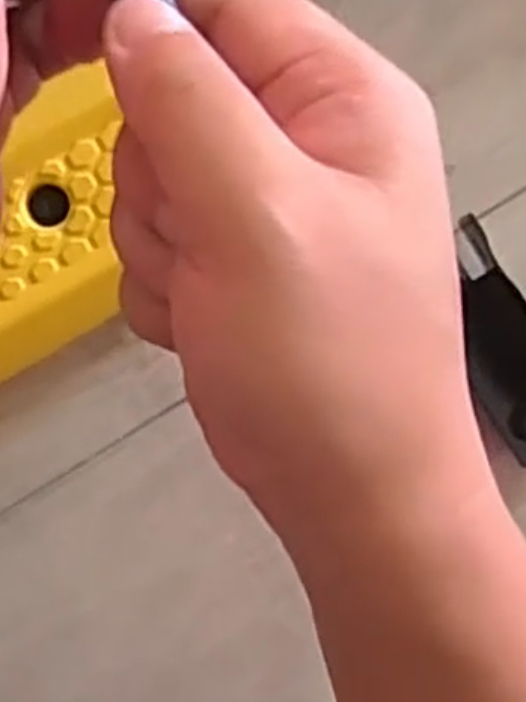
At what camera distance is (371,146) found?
0.185 metres

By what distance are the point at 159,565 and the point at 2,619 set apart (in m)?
0.079

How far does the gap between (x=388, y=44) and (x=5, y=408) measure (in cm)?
22.4

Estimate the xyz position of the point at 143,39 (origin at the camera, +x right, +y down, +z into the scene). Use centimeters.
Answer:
(-2.3, -5.9, 18.6)

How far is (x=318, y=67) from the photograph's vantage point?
0.193m

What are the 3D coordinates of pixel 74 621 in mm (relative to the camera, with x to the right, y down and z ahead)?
(-83, 120, 416)

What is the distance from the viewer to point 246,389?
0.175 meters

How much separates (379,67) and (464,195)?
0.716 ft

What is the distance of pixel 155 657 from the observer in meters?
0.402

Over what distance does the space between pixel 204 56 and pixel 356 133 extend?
0.032 metres

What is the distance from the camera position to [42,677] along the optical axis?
415 millimetres

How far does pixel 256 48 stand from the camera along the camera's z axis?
19.7 centimetres

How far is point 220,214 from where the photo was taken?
0.563ft

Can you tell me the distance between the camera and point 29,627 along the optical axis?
419 mm

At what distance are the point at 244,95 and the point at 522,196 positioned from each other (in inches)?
9.64

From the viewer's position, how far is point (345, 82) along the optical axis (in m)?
0.190

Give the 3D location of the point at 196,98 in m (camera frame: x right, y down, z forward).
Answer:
(-0.012, -0.045, 0.177)
